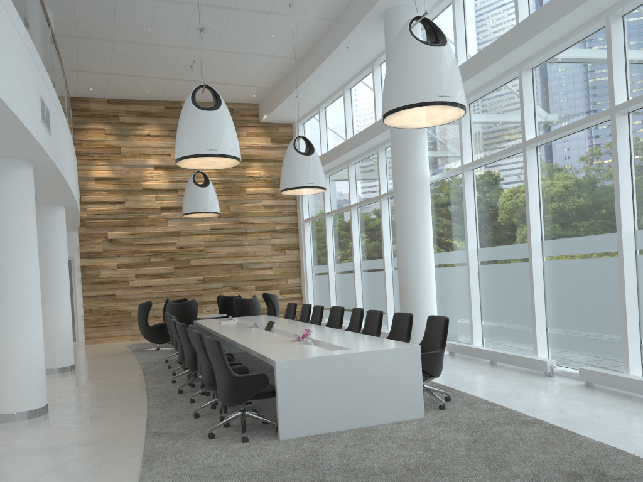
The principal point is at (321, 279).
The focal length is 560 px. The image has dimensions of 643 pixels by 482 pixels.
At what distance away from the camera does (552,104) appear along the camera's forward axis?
292 inches

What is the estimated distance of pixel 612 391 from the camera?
20.6 feet

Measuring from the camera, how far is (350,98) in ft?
45.1

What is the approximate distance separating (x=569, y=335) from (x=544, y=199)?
6.20 ft

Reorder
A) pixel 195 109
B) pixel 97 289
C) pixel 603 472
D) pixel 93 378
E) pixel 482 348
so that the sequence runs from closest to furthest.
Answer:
pixel 603 472
pixel 195 109
pixel 482 348
pixel 93 378
pixel 97 289

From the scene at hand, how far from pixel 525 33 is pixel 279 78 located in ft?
28.2

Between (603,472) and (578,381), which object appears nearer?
(603,472)

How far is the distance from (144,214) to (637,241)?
1266cm

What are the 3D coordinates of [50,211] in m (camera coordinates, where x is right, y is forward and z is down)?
(-4.93, 10.12, -1.24)

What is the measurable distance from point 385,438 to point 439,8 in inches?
315

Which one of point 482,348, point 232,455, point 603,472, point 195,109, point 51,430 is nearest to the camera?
point 603,472

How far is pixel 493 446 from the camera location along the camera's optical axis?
4572 mm

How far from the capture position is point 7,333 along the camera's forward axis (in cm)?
648

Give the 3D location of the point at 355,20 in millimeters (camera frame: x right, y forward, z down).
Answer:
(636, 10537, -4907)

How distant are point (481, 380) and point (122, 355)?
8138mm

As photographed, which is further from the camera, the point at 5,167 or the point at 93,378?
the point at 93,378

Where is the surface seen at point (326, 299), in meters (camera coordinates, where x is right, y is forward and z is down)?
(0.13, 15.84, 0.55)

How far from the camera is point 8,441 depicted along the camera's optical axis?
565 centimetres

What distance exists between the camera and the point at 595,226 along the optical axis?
682 cm

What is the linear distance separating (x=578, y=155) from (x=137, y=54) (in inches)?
388

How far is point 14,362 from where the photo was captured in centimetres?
650

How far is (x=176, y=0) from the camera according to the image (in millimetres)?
10221
